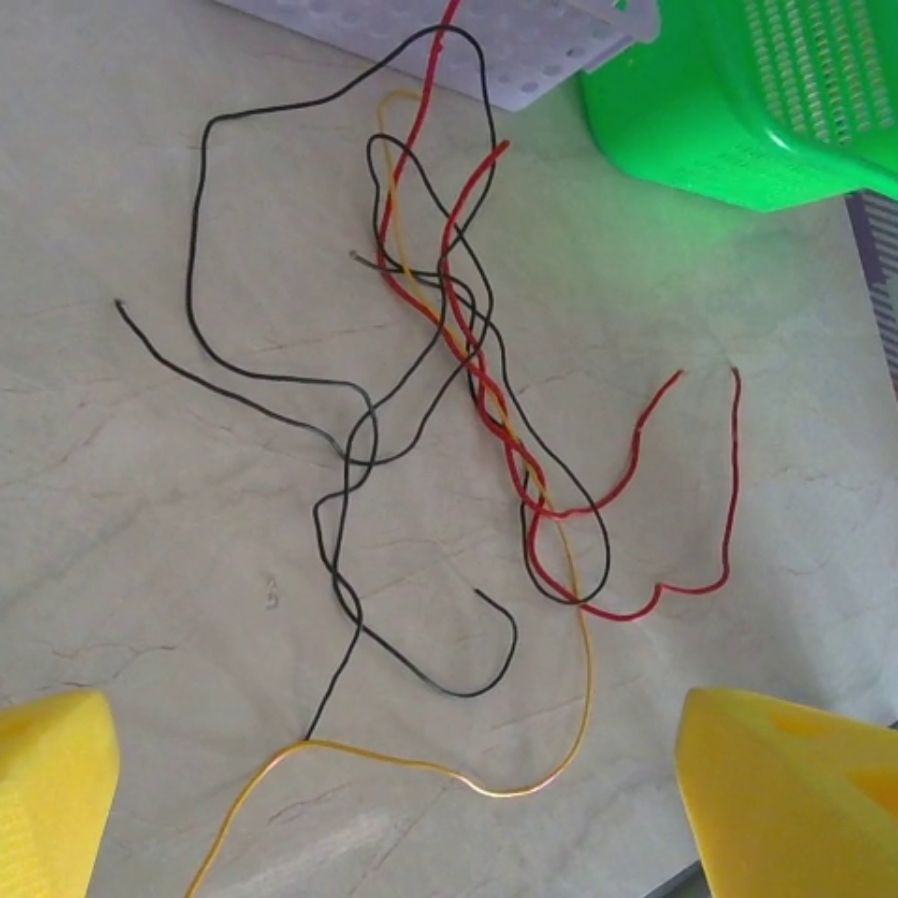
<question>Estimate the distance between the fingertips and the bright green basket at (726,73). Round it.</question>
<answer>Approximately 35 centimetres.</answer>
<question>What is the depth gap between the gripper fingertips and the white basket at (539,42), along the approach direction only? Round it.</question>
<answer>About 30 centimetres along the axis.</answer>
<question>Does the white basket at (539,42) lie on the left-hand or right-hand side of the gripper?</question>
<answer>Hmm, right.</answer>
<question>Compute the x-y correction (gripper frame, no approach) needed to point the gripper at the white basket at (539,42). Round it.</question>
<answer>The gripper should go 7 centimetres to the right and 9 centimetres up.</answer>
